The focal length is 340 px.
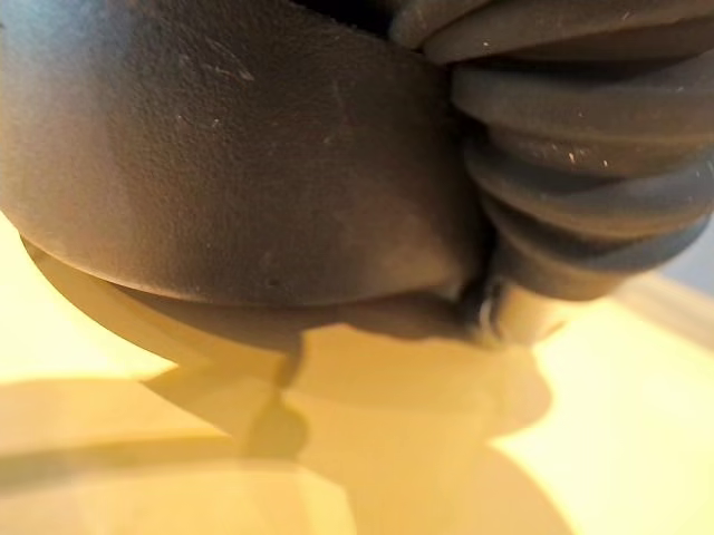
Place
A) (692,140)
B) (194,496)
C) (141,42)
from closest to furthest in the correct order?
(692,140) < (141,42) < (194,496)

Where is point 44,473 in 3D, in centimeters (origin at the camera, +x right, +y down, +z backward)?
(-7.6, 4.6, -7.8)

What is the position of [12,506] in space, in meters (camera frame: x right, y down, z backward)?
(-0.071, 0.046, -0.066)

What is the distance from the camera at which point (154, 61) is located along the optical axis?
7.0 centimetres

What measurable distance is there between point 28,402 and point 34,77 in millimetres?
78

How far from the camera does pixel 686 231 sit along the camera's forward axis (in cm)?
5.6

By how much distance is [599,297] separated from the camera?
65mm

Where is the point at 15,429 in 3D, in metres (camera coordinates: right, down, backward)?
(-0.083, 0.036, -0.078)

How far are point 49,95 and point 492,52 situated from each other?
9.6 cm

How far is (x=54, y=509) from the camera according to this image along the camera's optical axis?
6.6 centimetres

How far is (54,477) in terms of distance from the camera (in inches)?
3.62

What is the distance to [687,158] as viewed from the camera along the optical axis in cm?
4.9

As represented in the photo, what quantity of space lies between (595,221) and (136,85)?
9.6 centimetres

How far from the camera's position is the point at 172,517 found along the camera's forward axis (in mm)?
67

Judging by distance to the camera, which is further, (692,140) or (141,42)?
(141,42)

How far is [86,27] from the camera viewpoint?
0.067 m

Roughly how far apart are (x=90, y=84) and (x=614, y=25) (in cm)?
9.7

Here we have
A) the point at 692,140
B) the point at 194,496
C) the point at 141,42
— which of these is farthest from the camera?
the point at 194,496

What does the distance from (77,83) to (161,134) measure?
0.073 ft

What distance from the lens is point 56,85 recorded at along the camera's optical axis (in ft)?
0.247

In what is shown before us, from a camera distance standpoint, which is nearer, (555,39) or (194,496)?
(555,39)

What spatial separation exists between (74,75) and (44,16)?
0.011 metres
